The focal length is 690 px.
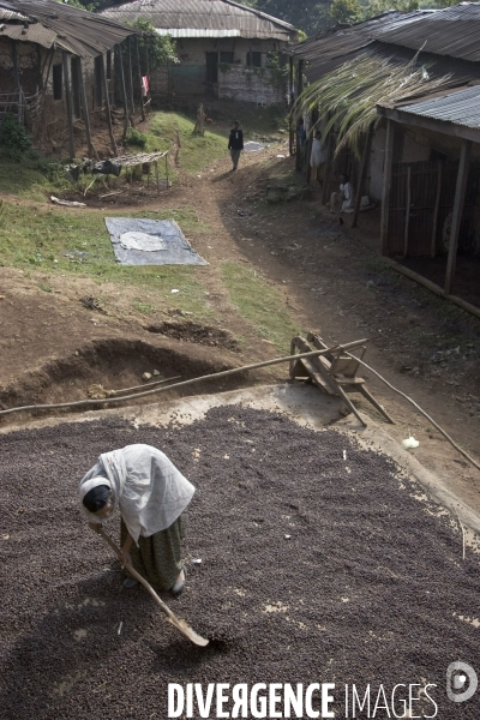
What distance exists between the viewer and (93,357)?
7734mm

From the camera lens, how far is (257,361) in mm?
8320

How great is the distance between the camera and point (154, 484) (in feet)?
14.4

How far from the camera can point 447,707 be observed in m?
4.00

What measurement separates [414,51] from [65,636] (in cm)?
1389

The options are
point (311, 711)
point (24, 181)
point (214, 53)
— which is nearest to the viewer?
point (311, 711)

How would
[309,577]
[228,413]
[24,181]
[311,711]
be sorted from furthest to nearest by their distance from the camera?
[24,181], [228,413], [309,577], [311,711]

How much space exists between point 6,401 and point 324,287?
247 inches

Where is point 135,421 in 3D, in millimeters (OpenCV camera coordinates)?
(-1012, 596, 6684)

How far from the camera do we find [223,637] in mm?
4336

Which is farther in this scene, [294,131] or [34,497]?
[294,131]

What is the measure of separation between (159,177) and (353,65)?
5.57m

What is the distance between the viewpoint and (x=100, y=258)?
11.6 meters

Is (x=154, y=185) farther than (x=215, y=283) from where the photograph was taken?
Yes

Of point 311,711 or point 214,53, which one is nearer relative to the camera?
point 311,711

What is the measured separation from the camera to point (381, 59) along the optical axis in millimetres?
15039

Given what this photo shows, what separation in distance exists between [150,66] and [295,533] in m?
23.3

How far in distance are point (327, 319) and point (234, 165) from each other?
1037cm

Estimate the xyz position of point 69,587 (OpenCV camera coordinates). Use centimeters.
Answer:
(-115, 154, 468)

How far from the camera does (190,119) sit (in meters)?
25.2

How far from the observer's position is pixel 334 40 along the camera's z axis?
1906cm

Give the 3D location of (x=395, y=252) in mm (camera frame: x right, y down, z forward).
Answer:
(2755, -1904, 12289)

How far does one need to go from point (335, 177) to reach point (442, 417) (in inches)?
383
